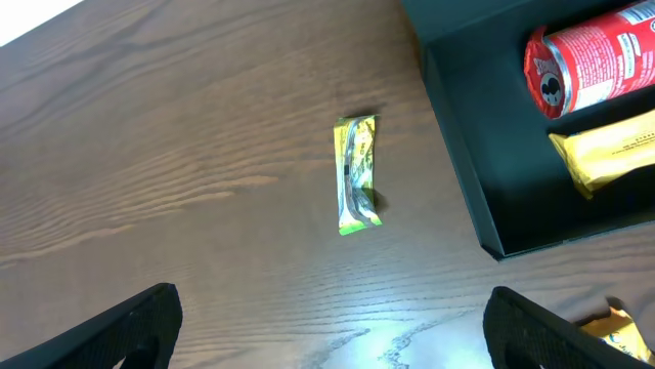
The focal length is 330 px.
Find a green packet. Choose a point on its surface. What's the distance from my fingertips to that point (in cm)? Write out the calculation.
Where the fingertips would meet: at (326, 302), depth: about 9.5 cm
Green packet: at (357, 174), depth: about 33.4 cm
Forward = object depth - fingertip depth = 33.4 - 9.5 = 23.9 cm
Right of the fingertips: about 2.9 cm
Down from the fingertips: about -4.4 cm
Total distance = sqrt(forward^2 + right^2 + down^2) = sqrt(23.9^2 + 2.9^2 + (-4.4)^2) = 24.5 cm
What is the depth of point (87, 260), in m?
0.461
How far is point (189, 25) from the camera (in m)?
0.435
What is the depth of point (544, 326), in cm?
7.0
